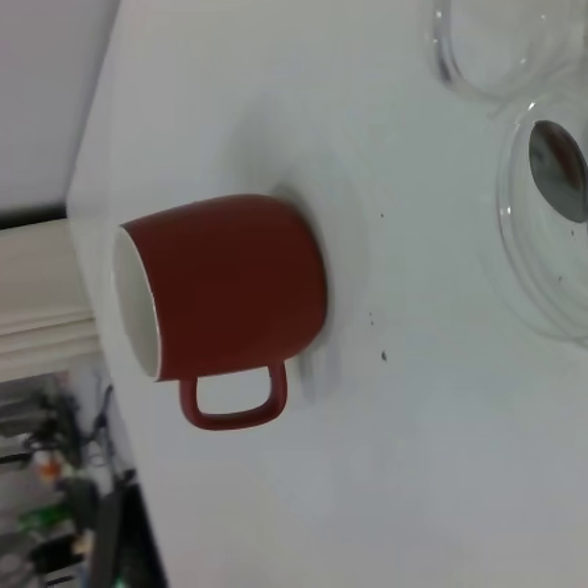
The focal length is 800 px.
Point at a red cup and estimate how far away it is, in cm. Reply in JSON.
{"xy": [219, 277], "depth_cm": 37.6}
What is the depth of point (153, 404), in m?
0.795
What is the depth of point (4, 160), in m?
0.826
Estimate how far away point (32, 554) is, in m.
2.220
